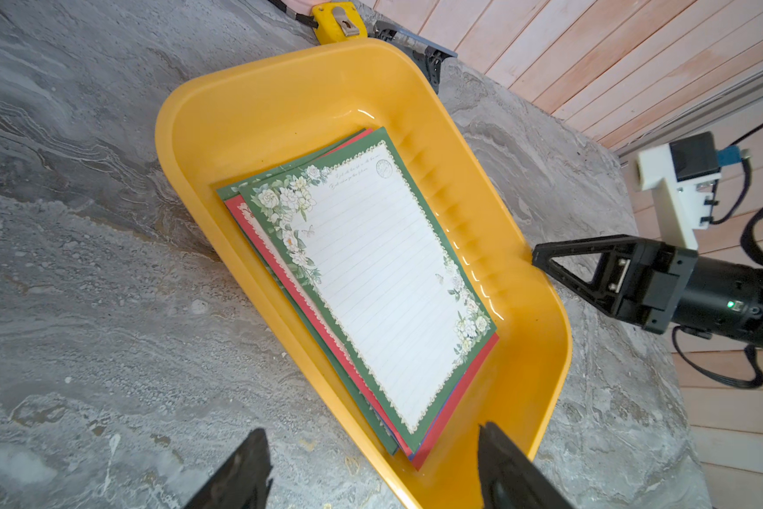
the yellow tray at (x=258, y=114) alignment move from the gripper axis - 9.0 cm to the left, 8.5 cm up
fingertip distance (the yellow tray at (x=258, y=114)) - 22.8 cm
